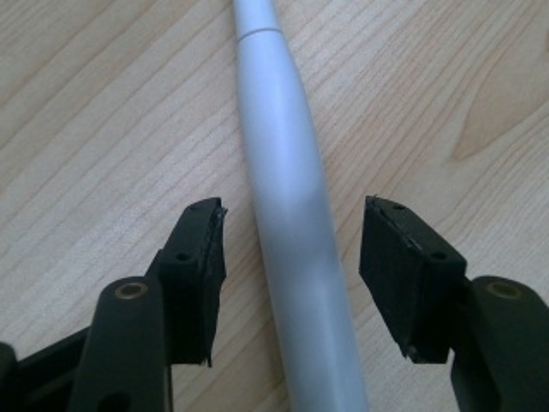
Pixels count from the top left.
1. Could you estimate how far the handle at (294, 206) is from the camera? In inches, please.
The camera is 4.6 inches from the handle at (294, 206).
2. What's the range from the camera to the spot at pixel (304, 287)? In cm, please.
I'd say 11.7 centimeters.
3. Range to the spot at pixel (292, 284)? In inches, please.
4.6 inches.
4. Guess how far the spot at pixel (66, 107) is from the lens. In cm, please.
Maybe 13.0 centimeters.
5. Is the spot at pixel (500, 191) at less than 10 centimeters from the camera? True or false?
False
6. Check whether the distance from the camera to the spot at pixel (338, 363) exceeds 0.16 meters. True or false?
False
